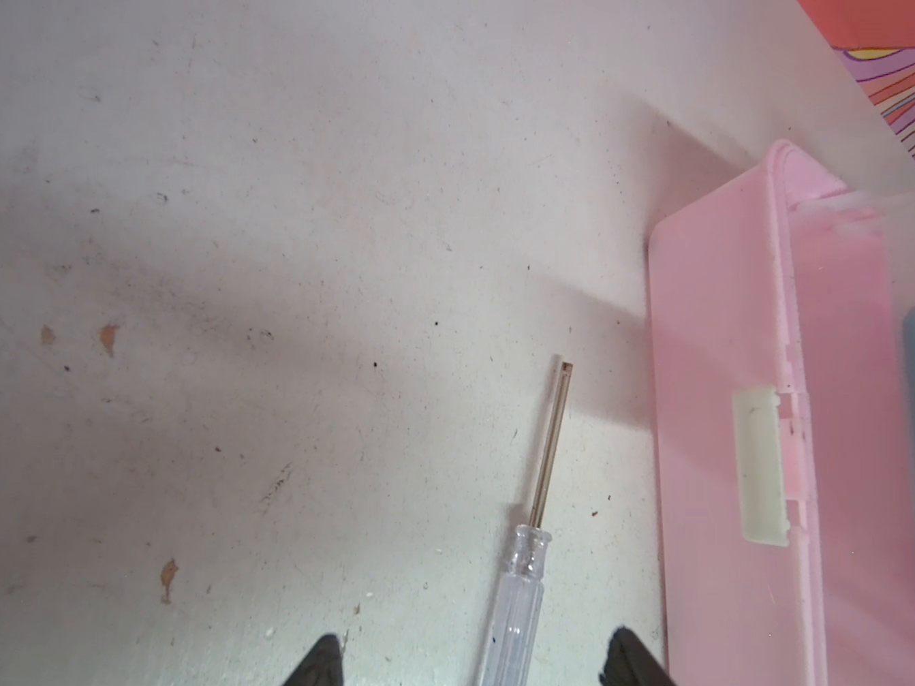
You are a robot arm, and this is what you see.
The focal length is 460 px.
Query: Where, right or left, would the white handle be in a left-right mirrored copy of the picture? Return JSON.
Result: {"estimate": "left"}
Query: Does the white handle lie within pixel columns 0 to width / 2? Return JSON.
Result: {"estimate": "no"}
